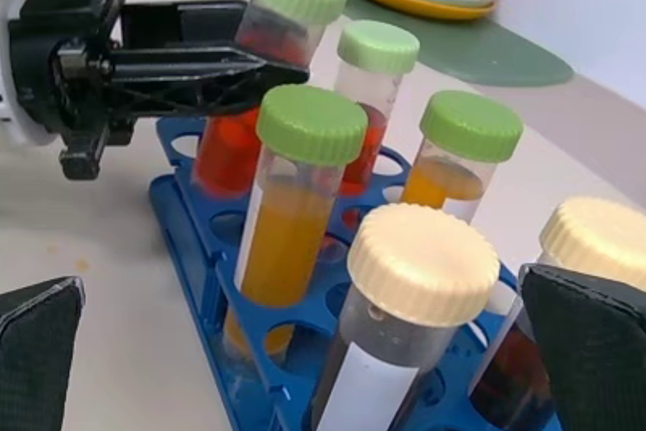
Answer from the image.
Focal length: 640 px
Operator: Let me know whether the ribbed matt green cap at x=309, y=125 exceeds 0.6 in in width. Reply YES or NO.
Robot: YES
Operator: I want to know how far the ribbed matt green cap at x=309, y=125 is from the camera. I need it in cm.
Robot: 18.9 cm
